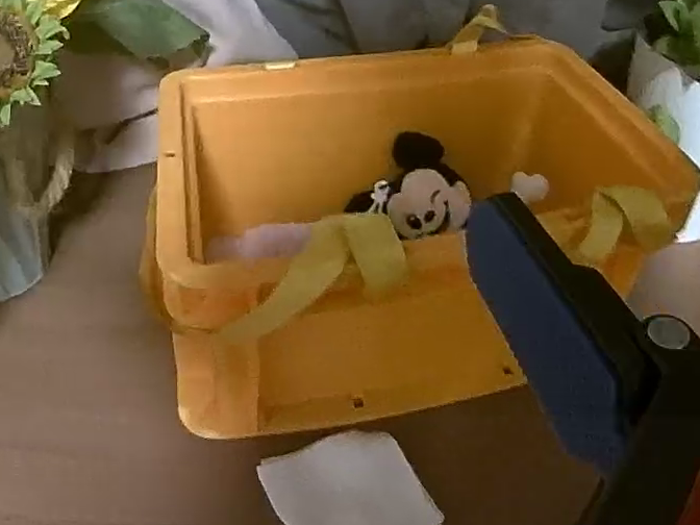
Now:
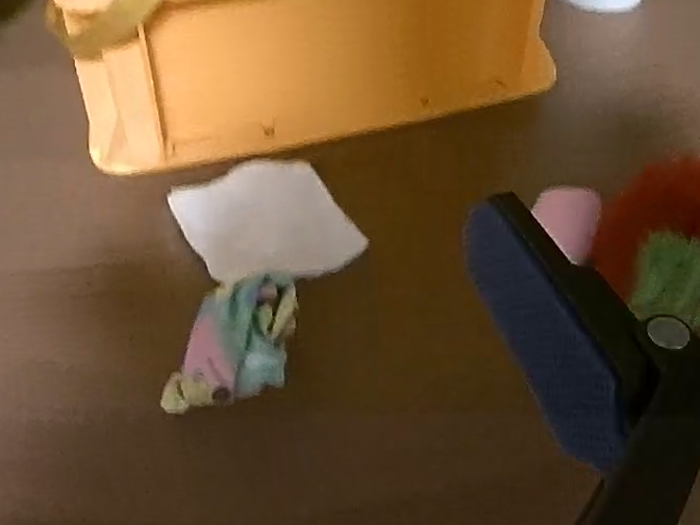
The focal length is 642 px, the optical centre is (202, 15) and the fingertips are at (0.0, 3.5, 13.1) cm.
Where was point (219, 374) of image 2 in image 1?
out of view
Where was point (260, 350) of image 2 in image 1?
out of view
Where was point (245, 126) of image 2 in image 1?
[336, 398]
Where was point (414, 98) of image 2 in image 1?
[499, 369]
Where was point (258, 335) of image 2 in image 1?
out of view
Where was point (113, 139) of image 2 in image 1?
[206, 406]
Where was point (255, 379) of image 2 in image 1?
out of view
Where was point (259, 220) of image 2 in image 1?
[345, 497]
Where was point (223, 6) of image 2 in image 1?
[337, 316]
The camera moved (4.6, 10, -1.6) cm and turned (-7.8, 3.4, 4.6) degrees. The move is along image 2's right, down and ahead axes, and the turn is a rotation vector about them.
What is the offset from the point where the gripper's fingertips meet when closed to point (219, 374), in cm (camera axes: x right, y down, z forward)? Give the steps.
Match in image 1: out of view, so can't triangulate
Depth ≈ 21.5 cm
Right of the camera ≈ 0.6 cm
Down from the camera ≈ 13.5 cm
Offset = (right, down, depth) - fingertips = (0.6, 13.5, 21.5) - (0.0, 3.5, 13.1) = (0.6, 10.0, 8.4) cm
Between the fingers? no
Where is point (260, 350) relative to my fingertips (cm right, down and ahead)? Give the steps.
Match in image 1: out of view, so can't triangulate
Depth ≈ 21.5 cm
Right of the camera ≈ 2.2 cm
Down from the camera ≈ 12.5 cm
Offset = (right, down, depth) - fingertips = (2.2, 12.5, 21.5) - (0.0, 3.5, 13.1) = (2.2, 9.0, 8.4) cm
Between the fingers? no
